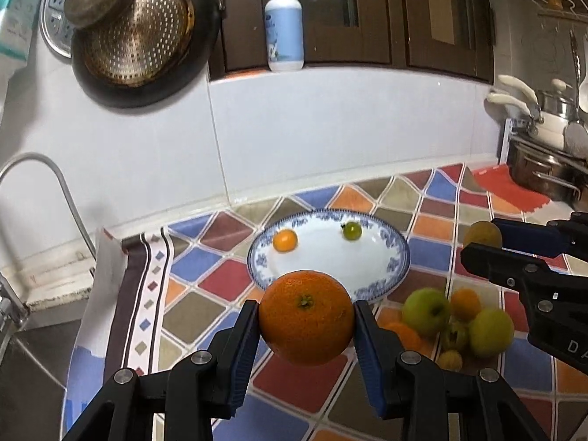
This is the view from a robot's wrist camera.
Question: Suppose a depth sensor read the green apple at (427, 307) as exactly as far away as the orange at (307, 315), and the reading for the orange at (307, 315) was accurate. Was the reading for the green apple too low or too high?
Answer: too low

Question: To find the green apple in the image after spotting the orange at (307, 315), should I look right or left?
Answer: right

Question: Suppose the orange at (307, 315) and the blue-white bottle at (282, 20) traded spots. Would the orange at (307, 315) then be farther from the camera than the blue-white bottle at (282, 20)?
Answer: yes

